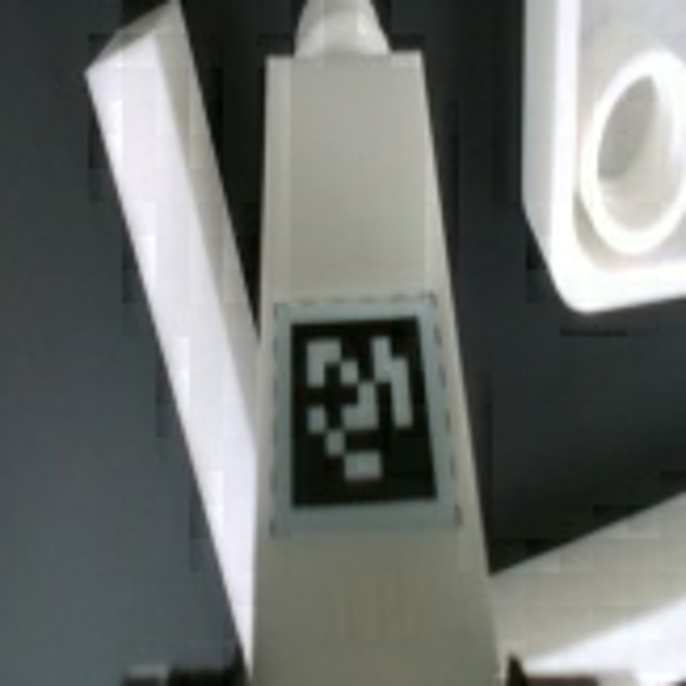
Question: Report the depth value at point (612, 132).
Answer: 0.213 m

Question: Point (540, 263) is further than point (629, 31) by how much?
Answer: 0.031 m

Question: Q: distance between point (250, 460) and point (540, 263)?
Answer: 0.106 m

